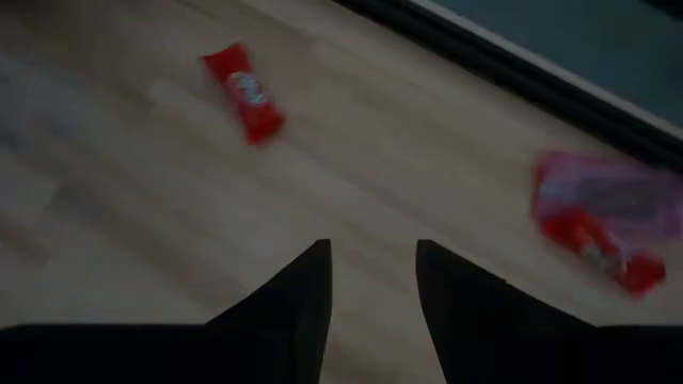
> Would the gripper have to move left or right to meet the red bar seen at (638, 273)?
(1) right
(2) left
(1) right
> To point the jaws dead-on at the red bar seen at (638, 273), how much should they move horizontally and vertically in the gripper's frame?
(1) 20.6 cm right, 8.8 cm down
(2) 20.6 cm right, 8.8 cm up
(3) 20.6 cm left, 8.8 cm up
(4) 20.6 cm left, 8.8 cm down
(1) 20.6 cm right, 8.8 cm down
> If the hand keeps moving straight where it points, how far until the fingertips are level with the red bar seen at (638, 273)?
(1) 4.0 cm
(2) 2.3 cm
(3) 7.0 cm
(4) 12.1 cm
(4) 12.1 cm
